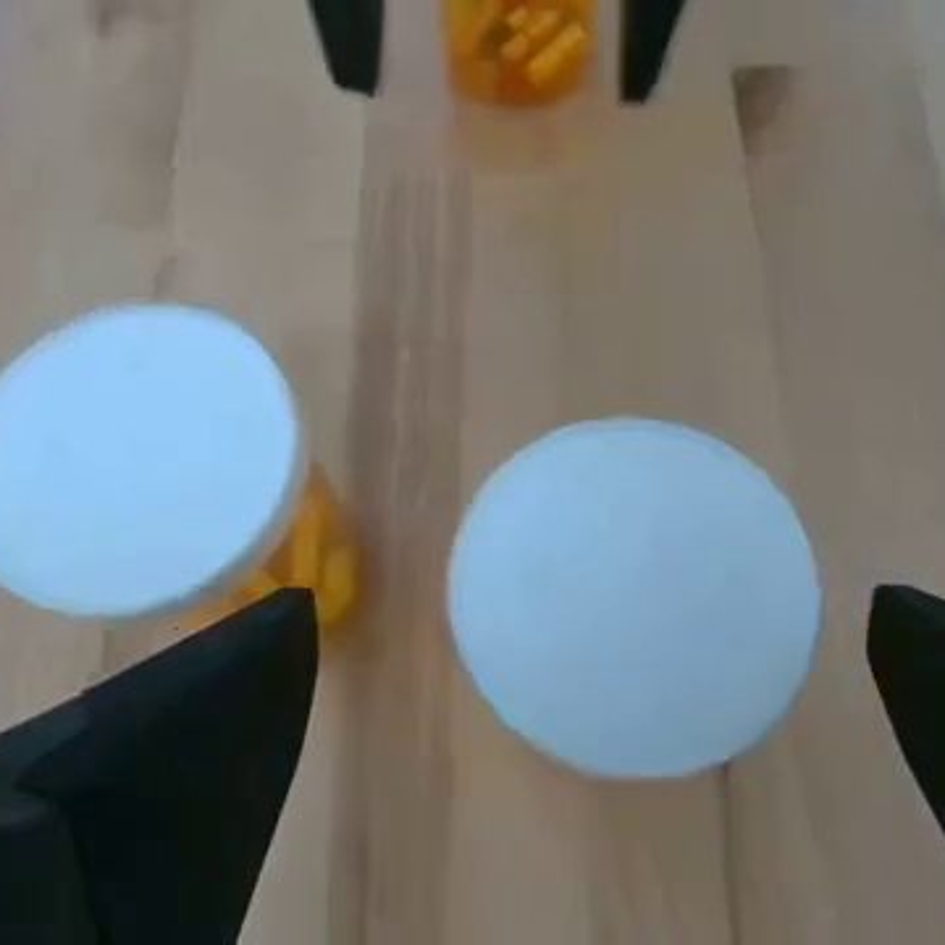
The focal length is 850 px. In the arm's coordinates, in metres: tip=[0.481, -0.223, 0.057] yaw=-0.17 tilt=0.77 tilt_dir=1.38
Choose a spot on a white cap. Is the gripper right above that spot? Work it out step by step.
White cap: pixel (633, 576)
Going straight down, the gripper lands at: (600, 628)
Gap right in the picture ~ 0.002 m
Gap up in the picture ~ 0.003 m
Picture right, in the arm's axes = (cos(yaw), sin(yaw)) = (cos(-0.17), sin(-0.17)) = (0.986, -0.169)
Picture up, in the arm's axes = (-sin(yaw), cos(yaw)) = (0.169, 0.986)
Move = gap right * picture right + gap up * picture up = 0.002 * (0.986, -0.169) + 0.003 * (0.169, 0.986) = (0.002, 0.003) m
New position = tip + move = (0.481, -0.223) + (0.002, 0.003) = (0.483, -0.220) m
Distance to move = sqrt(0.002**2 + 0.003**2) = 0.004 m
Lined up (within 0.02 m)? 0.004 < 0.02, so yes
